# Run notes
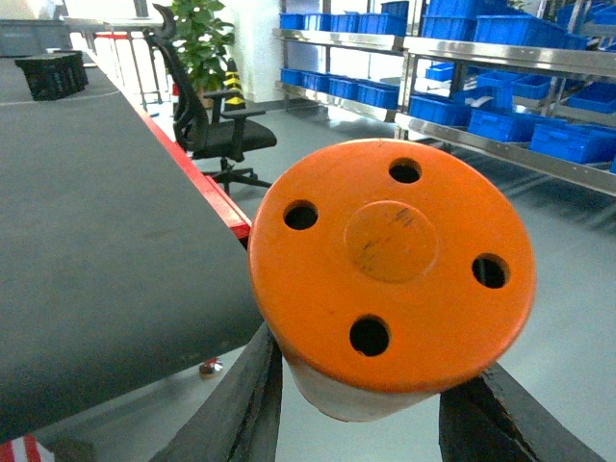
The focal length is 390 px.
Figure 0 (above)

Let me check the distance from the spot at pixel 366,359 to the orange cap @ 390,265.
15mm
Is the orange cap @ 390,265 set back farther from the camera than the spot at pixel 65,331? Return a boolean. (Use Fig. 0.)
false
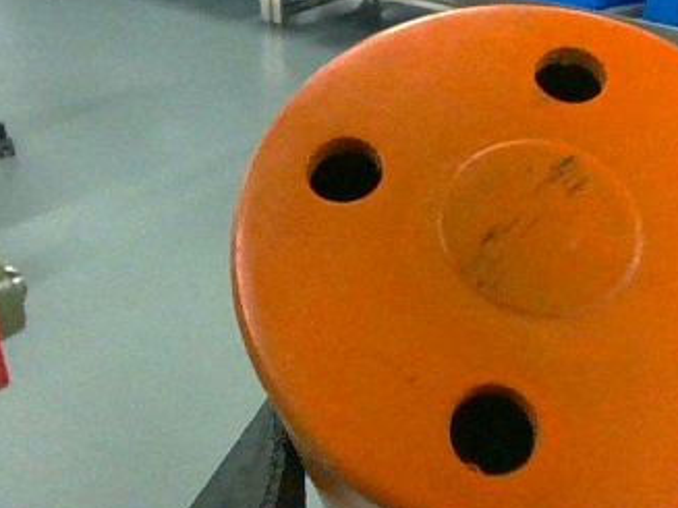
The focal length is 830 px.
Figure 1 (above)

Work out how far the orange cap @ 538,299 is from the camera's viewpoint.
61mm
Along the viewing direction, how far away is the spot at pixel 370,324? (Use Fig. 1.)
62mm
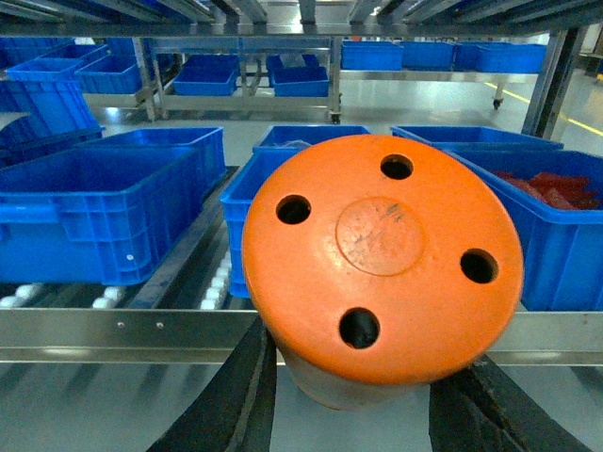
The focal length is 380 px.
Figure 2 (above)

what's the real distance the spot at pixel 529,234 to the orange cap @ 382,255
583mm
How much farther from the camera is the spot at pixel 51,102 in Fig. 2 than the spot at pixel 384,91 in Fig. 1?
1062mm
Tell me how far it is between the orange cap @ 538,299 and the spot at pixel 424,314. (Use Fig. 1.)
8mm
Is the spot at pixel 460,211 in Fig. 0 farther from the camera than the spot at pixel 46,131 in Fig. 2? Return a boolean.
false
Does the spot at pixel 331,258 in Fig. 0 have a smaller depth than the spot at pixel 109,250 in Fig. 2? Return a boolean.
true
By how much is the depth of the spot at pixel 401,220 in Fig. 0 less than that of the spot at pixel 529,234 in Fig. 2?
493mm
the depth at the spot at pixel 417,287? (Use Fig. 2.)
65mm
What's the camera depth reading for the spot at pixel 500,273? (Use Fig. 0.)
65mm
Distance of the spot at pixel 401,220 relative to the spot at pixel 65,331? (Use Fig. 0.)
435mm
